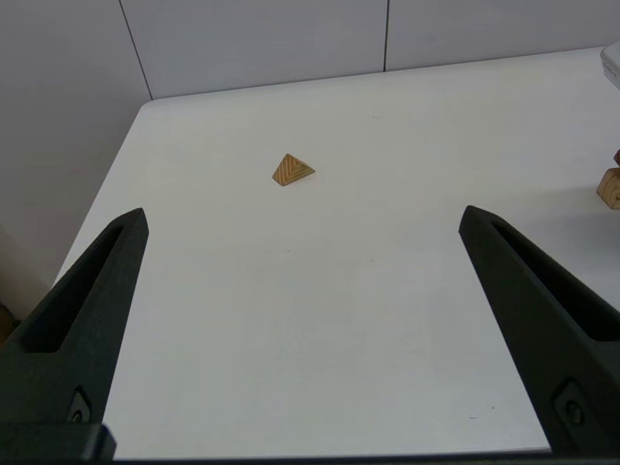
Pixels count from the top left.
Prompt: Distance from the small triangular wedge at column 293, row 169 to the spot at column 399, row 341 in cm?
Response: 24.9 cm.

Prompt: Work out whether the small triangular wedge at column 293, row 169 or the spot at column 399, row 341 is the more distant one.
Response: The small triangular wedge at column 293, row 169.

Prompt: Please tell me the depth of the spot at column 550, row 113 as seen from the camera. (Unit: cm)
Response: 57.2 cm.

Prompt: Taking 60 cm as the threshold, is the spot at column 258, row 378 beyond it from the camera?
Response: No.

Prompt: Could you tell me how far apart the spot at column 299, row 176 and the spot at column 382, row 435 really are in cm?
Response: 30.5 cm.

